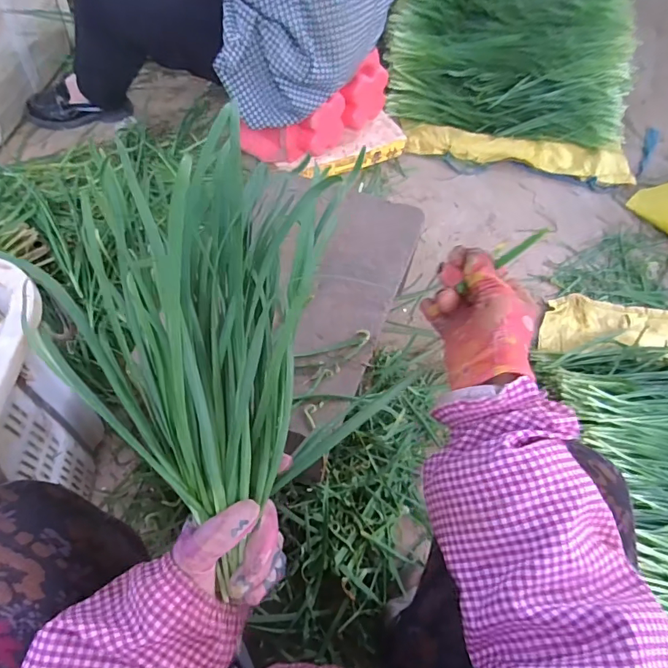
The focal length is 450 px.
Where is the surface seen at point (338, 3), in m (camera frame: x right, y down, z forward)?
(0.000, -0.556, 0.832)

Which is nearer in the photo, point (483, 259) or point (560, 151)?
point (483, 259)

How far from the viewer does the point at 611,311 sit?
968 mm

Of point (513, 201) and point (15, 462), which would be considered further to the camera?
point (513, 201)

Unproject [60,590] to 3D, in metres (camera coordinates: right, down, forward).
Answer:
(-0.199, 0.187, 0.292)

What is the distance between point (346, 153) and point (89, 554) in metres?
0.98

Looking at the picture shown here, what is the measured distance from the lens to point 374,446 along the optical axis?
2.353 ft

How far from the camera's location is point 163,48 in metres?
0.90

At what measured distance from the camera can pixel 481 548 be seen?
32.2 centimetres

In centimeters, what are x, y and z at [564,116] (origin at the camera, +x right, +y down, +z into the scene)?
(55.3, -52.0, 121.9)

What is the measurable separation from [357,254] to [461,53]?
841 millimetres

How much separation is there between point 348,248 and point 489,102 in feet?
2.29

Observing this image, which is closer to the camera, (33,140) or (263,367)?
(263,367)

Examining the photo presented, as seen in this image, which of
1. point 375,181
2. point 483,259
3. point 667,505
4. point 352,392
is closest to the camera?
point 483,259

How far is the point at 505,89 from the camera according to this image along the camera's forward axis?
1166 mm

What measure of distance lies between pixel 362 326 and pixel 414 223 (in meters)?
0.21

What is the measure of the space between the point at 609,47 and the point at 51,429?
4.700ft

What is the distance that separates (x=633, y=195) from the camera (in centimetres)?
115.6

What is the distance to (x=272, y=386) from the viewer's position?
314 millimetres

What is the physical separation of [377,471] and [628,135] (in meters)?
1.16

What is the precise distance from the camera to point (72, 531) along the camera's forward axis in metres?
0.32

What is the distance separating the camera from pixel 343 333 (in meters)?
0.62

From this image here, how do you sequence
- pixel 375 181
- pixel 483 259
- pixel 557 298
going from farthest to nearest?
pixel 375 181 > pixel 557 298 > pixel 483 259
